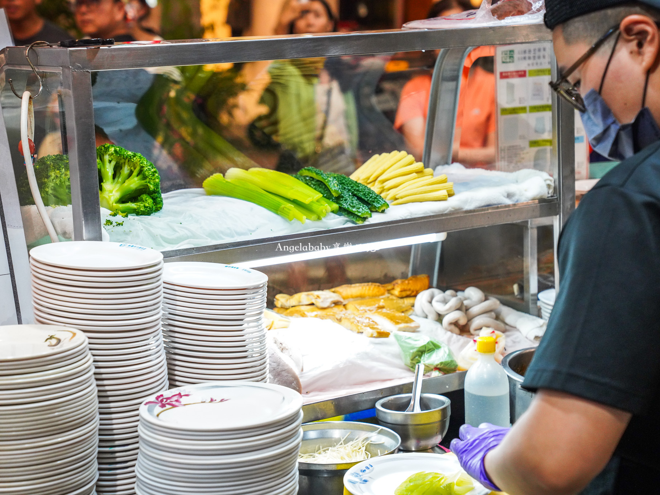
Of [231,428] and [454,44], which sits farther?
[454,44]

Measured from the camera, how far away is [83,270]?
160 centimetres

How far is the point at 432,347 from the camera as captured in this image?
270 centimetres

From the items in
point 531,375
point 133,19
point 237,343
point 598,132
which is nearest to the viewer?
point 531,375

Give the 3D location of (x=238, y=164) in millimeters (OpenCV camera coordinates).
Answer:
(-439, -400, 3108)

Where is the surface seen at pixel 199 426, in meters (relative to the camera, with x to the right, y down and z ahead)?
(-0.30, 0.41, 1.48)

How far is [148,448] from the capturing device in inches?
59.9

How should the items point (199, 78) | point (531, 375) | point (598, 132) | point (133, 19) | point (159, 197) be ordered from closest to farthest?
point (531, 375) → point (598, 132) → point (159, 197) → point (199, 78) → point (133, 19)

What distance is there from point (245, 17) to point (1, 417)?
3.90m

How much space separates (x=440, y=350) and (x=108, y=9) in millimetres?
3193

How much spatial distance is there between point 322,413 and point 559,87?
1465mm

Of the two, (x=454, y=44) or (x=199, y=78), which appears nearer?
(x=454, y=44)

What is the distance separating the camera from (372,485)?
195cm

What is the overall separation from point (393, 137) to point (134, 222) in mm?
1688

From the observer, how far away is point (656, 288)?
103 centimetres

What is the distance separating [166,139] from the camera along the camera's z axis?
3.00 meters

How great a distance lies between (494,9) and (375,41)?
0.72 meters

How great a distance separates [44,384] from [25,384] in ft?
0.13

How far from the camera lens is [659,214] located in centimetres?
103

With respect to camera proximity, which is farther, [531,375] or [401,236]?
[401,236]

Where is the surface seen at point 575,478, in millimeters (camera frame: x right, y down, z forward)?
(415, 391, 1099)

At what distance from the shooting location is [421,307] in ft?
10.2

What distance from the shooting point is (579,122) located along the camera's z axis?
14.2 feet
